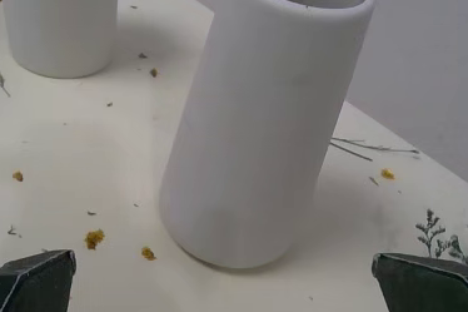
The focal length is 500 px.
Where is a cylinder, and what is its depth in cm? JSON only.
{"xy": [268, 119], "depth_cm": 19.5}
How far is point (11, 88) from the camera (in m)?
0.33
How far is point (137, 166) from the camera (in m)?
0.30
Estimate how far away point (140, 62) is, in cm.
37.0
